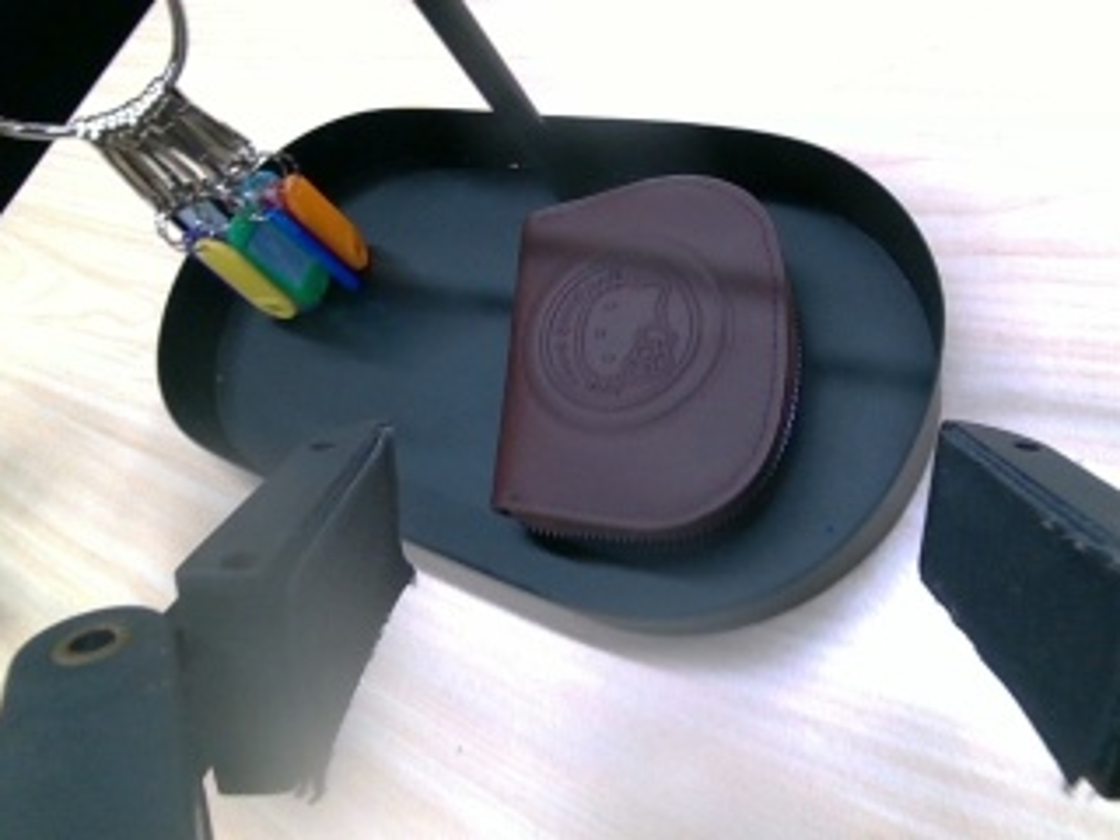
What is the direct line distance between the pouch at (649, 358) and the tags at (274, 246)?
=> 16.2 cm
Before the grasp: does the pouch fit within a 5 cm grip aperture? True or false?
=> False
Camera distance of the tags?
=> 28.9 cm
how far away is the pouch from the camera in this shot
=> 21.7 cm
